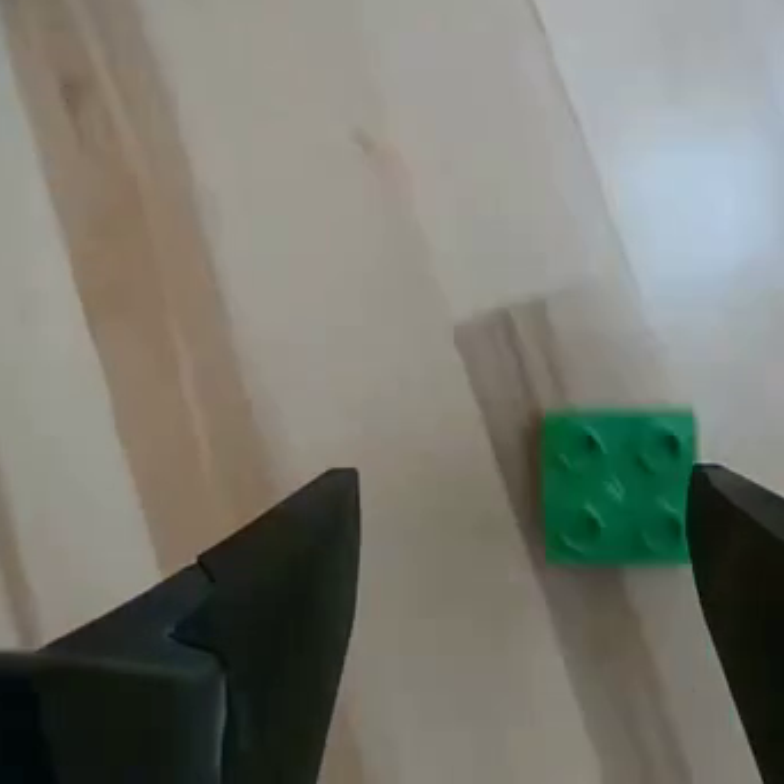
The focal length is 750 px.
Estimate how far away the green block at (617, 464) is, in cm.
15.9
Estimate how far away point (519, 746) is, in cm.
17.4
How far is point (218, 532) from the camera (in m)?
0.189
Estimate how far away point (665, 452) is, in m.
0.157
